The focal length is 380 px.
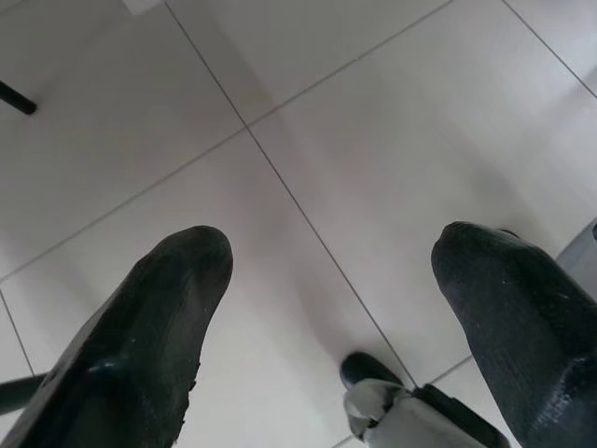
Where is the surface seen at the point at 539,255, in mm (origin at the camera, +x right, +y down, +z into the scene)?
(44, 6, 71)

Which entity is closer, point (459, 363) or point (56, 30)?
point (459, 363)

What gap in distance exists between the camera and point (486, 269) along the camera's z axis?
7.7 centimetres

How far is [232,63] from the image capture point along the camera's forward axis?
0.829 m

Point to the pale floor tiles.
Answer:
(392,131)

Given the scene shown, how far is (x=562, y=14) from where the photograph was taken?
0.798m

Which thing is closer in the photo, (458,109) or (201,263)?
(201,263)

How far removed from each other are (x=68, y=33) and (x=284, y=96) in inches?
22.39

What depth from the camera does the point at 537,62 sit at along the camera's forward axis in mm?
765

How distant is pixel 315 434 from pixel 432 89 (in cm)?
69.7

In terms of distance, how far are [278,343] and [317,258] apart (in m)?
0.160

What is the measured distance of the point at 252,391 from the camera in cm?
63.3

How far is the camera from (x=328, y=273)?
0.670m

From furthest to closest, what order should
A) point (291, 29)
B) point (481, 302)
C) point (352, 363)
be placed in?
1. point (291, 29)
2. point (352, 363)
3. point (481, 302)

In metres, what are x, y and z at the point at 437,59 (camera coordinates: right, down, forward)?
(0.289, -0.350, 0.812)

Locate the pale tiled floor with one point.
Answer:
(373, 140)

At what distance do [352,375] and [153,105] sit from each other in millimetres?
676

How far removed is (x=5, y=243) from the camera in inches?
31.10

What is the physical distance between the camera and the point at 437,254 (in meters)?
0.100
